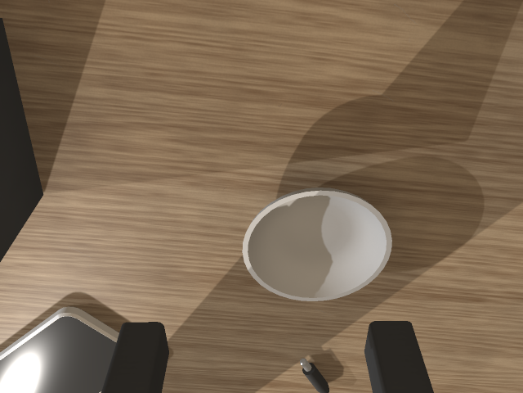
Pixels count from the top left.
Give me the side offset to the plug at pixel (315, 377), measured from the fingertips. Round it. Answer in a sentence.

It comes to 4 cm right.

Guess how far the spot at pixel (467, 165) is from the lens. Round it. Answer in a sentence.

I'd estimate 25 cm.

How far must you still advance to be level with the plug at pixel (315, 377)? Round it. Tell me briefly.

13 cm from the fingertips.

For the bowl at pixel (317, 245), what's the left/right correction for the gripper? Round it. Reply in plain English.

3 cm right to line up with the bowl at pixel (317, 245).

